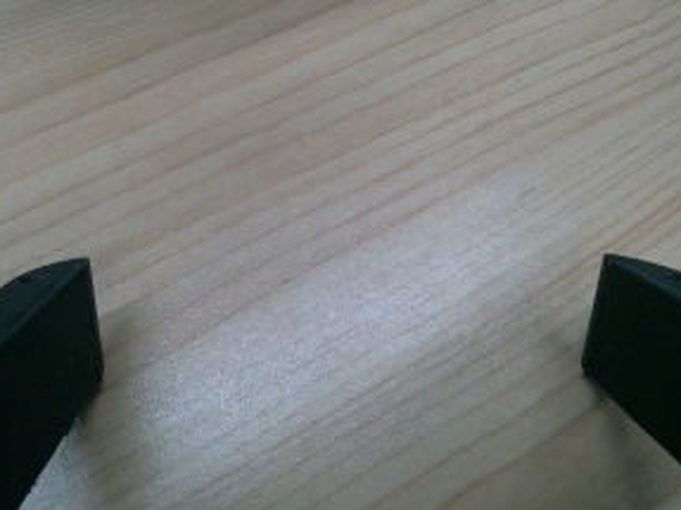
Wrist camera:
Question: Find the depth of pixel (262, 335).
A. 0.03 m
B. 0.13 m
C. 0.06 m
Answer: B

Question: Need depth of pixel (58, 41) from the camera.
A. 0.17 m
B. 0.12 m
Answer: A

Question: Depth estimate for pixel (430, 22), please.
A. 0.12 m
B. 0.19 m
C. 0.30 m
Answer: B

